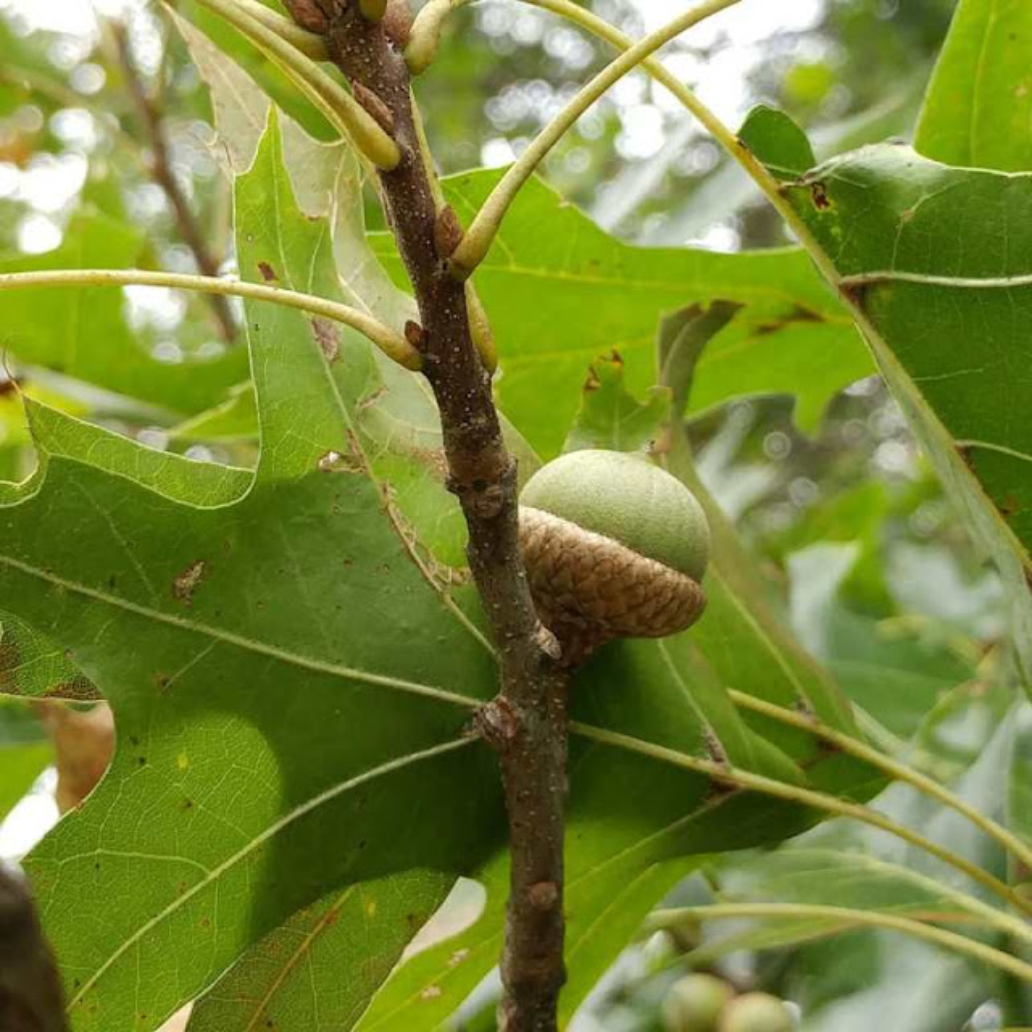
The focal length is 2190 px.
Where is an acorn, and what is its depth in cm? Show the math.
Position in the image: (611, 550)
Edges: (568, 453), (652, 637)
Apparent span = sqrt((652 - 568)^2 + (637 - 453)^2) = 202 px
True span ≈ 1.8 cm
Depth = focal length * true span / apparent span = 2190 * 1.8 / 202 = 19.5 cm
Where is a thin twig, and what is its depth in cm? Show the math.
Position in the image: (170, 176)
Edges: (112, 24), (231, 341)
Apparent span = sqrt((231 - 112)^2 + (341 - 24)^2) = 339 px
True span ≈ 5.5 cm
Depth = focal length * true span / apparent span = 2190 * 5.5 / 339 = 35.5 cm
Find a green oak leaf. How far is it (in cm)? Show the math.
Position in the image: (621, 307)
Edges: (379, 253), (868, 360)
Apparent span = sqrt((868 - 379)^2 + (360 - 253)^2) = 501 px
True span ≈ 5.9 cm
Depth = focal length * true span / apparent span = 2190 * 5.9 / 501 = 25.8 cm
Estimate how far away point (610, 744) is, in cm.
20.4
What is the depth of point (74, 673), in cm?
18.8
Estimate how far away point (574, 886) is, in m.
0.209
